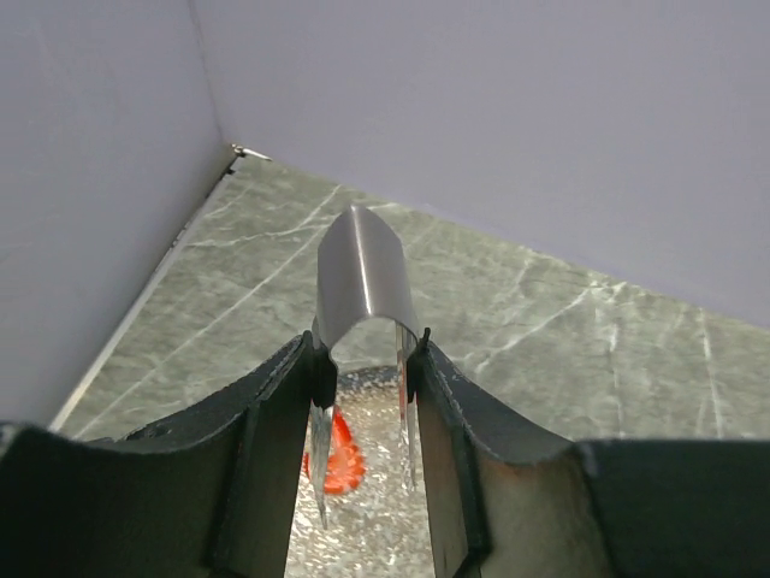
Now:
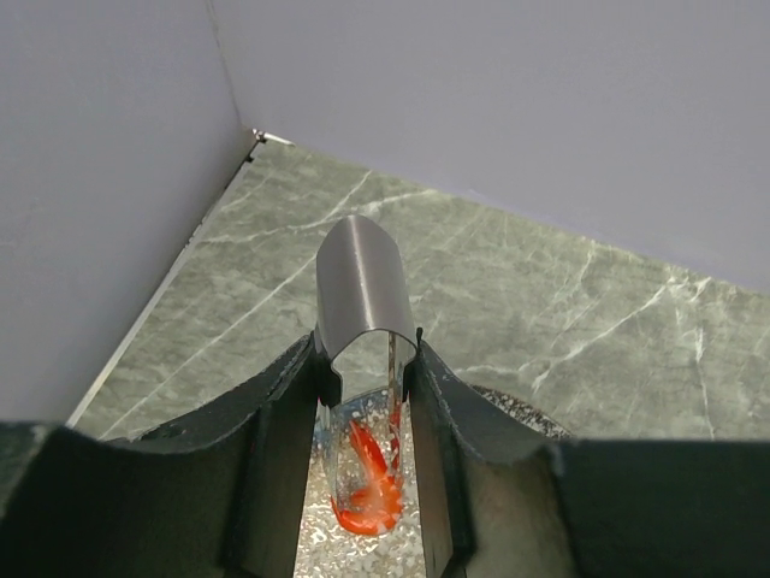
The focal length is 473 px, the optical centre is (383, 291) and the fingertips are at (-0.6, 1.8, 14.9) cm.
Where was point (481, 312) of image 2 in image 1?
[434, 309]
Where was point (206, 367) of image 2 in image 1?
[193, 356]
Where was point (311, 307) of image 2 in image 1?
[286, 304]
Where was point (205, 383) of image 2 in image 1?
[192, 369]
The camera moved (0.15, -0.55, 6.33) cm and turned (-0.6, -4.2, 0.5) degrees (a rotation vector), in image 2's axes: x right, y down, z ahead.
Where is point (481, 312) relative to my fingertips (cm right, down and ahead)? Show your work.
In image 1: (434, 309)
Lens distortion: small, but the parallax is too slight for a reliable depth
Depth by eye ≈ 40.3 cm
Right of the camera = (x - centre x) * depth / focal length = (481 - 383) * 40.3 / 473 = 8.3 cm
Down from the camera = (y - centre y) * depth / focal length = (312 - 291) * 40.3 / 473 = 1.8 cm
From the fingertips = (right, down, depth) - fingertips = (8.3, 1.8, 40.3) - (-0.6, 1.8, 14.9) = (8.9, 0.0, 25.4) cm
Would the fingertips close on that exact spot? no
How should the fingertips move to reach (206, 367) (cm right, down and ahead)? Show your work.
In image 1: (193, 356)
Lens distortion: small
Corrected for the turn = (193, 356) rotated by (0.6, 4.2, -0.5) degrees = (233, 351)
Disparity in x = 233 - 206 = 27 px
Pixels from centre = 233 - 383 = -150 px
Depth = (focal length * move right - pixels from centre * move ahead) / disparity = (473 * 0.15 - (-150) * 6.33) / 27 = (70.95 - (-949.5)) / 27 = 1020.45 / 27 = 37.8 cm
Right of the camera = (x - centre x) * depth / focal length = (206 - 383) * 37.8 / 473 = -14.1 cm
Down from the camera = (y - centre y) * depth / focal length = (367 - 291) * 37.8 / 473 = 6.1 cm
From the fingertips = (right, down, depth) - fingertips = (-14.1, 6.1, 37.8) - (-0.6, 1.8, 14.9) = (-13.5, 4.3, 22.9) cm
Would the fingertips close on that exact spot? no
